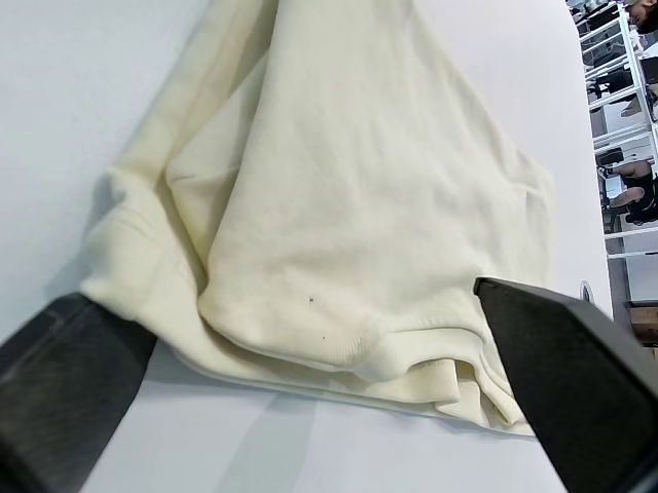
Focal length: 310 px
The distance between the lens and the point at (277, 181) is 10 cm.
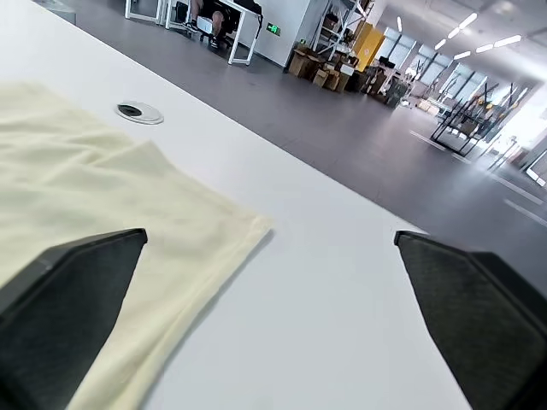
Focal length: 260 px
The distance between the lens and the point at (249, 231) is 25 cm.
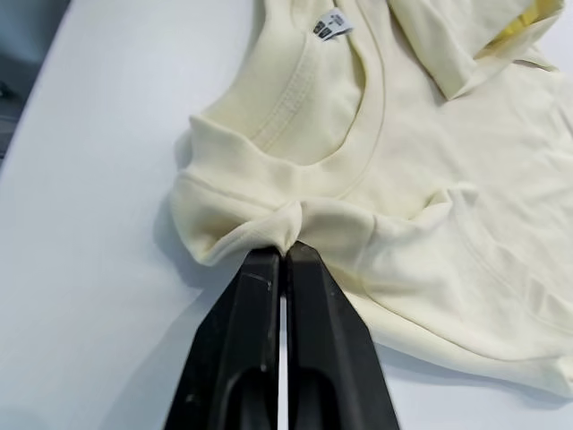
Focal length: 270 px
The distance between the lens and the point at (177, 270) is 8 cm.
